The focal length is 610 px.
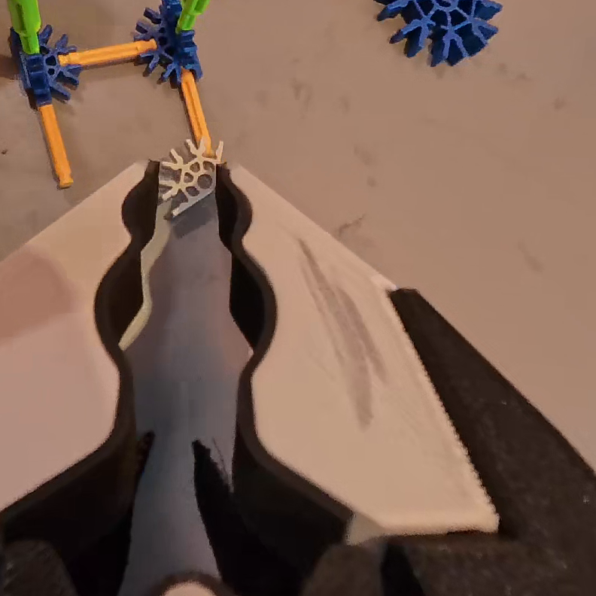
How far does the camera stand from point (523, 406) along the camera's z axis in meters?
0.09

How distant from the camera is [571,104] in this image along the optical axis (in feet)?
0.65

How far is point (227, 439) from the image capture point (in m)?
0.15

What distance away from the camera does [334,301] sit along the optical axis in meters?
0.10

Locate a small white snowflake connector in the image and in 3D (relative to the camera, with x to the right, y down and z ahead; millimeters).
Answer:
(192, 176), at (-28, -32, 150)

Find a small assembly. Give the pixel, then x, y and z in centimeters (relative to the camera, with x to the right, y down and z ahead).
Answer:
(108, 51), at (-4.9, -6.4, 14.4)

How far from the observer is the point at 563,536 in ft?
0.23

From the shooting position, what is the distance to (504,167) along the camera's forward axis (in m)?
0.19

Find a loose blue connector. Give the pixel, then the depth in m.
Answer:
(439, 6), 0.178 m
